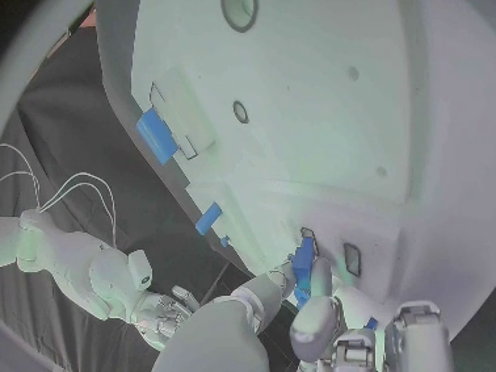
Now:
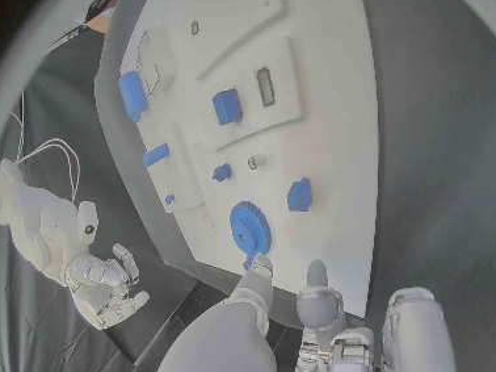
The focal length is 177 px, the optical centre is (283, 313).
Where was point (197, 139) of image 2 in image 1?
[257, 218]
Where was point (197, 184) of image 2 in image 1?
[258, 245]
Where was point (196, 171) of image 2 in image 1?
[256, 235]
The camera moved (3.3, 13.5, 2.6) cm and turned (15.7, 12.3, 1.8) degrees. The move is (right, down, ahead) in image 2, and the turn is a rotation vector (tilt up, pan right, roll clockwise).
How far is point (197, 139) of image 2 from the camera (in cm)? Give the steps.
Same point in image 1: (257, 218)
Lens distortion: too large to triangulate
Depth ≈ 15.7 cm
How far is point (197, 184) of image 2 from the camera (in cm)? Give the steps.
Same point in image 1: (258, 245)
Lens distortion: too large to triangulate
Depth ≈ 20.3 cm
